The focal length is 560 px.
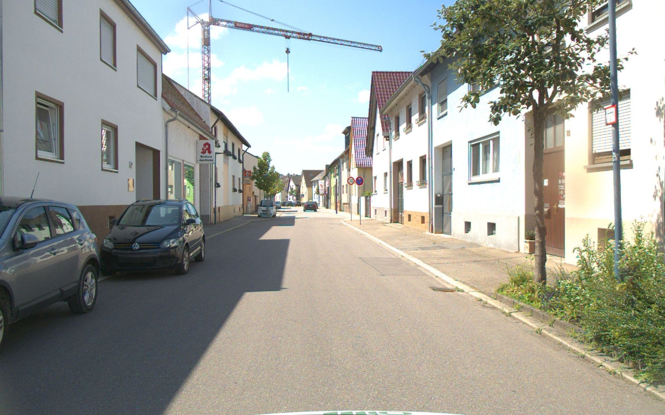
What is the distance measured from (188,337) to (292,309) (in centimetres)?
190

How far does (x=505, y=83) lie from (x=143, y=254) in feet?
25.0

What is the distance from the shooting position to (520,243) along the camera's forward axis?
15.1 meters

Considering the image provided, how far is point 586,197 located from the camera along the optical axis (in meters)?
11.6

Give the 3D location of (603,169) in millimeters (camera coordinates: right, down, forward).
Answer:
(5227, -658, 11027)

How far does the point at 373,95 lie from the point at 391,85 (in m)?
2.53

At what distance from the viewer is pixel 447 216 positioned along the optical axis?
23404 millimetres

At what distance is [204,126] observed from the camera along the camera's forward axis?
3294cm

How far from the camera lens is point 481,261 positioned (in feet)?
44.2

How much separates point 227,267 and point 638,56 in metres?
9.43

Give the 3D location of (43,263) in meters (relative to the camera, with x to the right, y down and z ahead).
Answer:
(-3.38, 0.65, 6.42)

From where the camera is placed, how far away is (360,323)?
7.07 meters

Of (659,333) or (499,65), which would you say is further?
(499,65)

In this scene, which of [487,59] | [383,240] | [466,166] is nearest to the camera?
[487,59]

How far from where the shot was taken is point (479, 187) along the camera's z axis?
18.4 m

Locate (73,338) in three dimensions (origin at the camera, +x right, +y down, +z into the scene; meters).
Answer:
(-3.10, 1.50, 6.56)

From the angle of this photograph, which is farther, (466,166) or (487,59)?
(466,166)

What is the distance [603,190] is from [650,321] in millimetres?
6617

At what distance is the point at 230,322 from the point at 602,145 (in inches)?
325

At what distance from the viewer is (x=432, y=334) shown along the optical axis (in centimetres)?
654

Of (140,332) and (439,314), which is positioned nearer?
(140,332)

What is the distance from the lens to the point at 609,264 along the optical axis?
6357 millimetres

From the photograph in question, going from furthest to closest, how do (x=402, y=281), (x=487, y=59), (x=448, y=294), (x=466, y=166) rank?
(x=466, y=166), (x=402, y=281), (x=448, y=294), (x=487, y=59)
